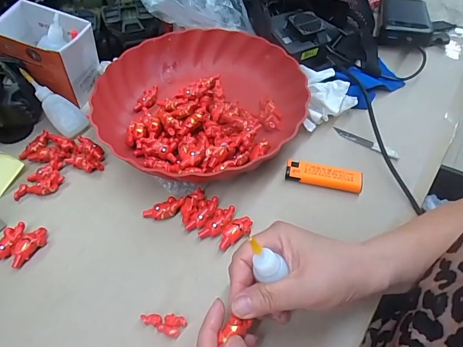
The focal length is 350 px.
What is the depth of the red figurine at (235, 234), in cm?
33.6
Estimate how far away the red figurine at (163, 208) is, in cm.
35.6
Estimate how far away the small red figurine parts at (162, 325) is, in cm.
29.1
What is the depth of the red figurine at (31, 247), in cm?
33.3
